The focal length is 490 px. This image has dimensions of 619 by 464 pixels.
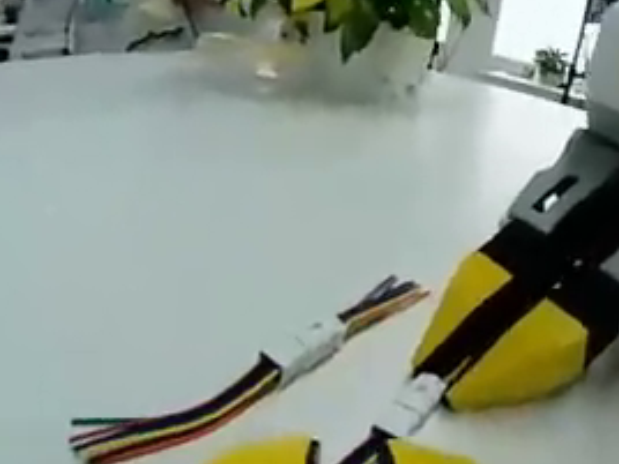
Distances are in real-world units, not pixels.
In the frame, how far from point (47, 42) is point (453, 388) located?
2.923 metres

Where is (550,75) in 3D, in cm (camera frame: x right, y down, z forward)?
(197.2, -129.6, 351.4)

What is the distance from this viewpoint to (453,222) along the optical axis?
0.307m

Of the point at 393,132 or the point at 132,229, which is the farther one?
the point at 393,132

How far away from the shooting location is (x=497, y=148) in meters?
0.559

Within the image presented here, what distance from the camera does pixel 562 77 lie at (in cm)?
340.1

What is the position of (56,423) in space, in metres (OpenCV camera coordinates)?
(-0.074, 0.055, 0.120)

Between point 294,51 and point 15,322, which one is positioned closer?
point 15,322

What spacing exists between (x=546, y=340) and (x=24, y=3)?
9.247 feet

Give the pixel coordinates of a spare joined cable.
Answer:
[245, 386]

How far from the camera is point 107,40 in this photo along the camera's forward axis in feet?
9.176

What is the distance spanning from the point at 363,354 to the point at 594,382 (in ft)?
0.312

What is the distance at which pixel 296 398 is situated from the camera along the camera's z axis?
0.148m

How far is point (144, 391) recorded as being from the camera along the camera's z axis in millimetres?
140

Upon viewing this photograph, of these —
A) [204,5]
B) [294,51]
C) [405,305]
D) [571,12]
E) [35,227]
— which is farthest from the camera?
[571,12]

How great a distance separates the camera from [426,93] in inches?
38.36

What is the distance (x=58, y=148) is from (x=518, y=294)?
0.339 m

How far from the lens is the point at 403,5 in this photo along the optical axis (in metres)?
0.632
